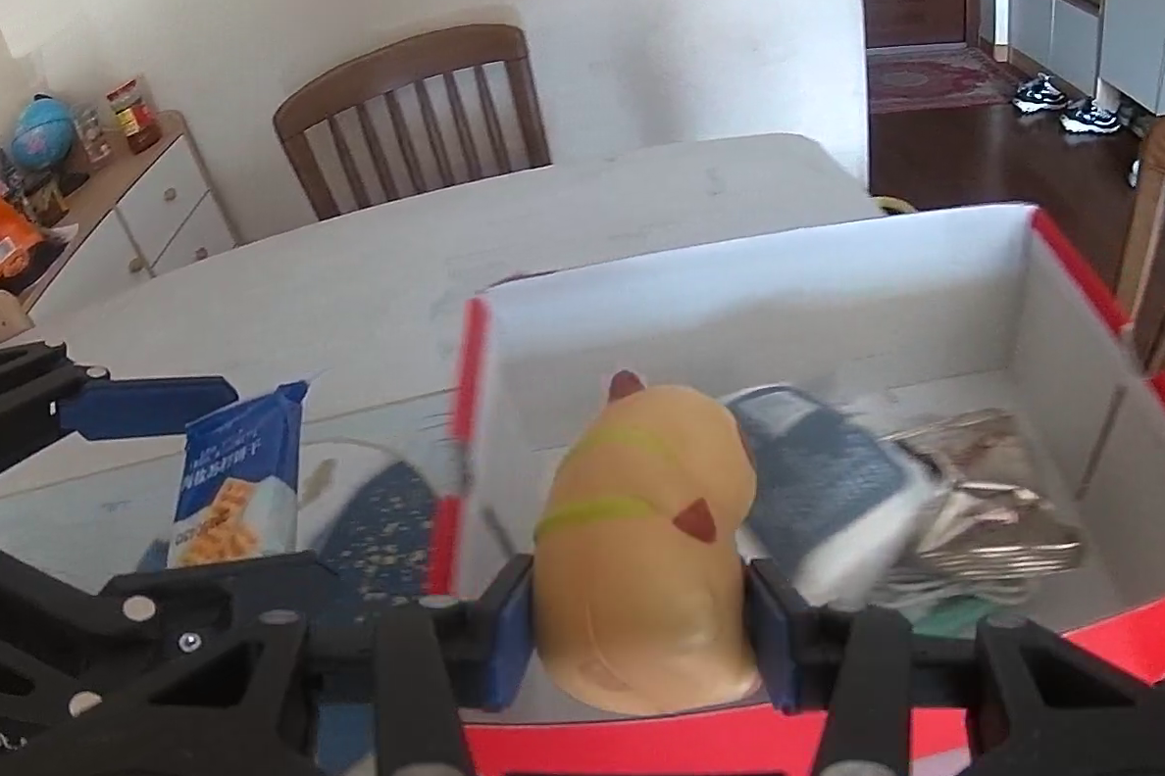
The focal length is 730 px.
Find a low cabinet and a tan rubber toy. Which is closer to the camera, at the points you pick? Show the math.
Low cabinet: pixel (105, 223), depth ≈ 85.9 cm
Tan rubber toy: pixel (644, 547), depth ≈ 11.2 cm
Comparison: 11.2 < 85.9
Closer: tan rubber toy
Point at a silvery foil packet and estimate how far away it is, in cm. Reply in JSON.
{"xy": [987, 508], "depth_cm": 25.0}
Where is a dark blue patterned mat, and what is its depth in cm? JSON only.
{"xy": [379, 527], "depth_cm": 37.0}
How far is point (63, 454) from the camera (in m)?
0.49
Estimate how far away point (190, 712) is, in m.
0.06
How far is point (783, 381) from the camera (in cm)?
36.6
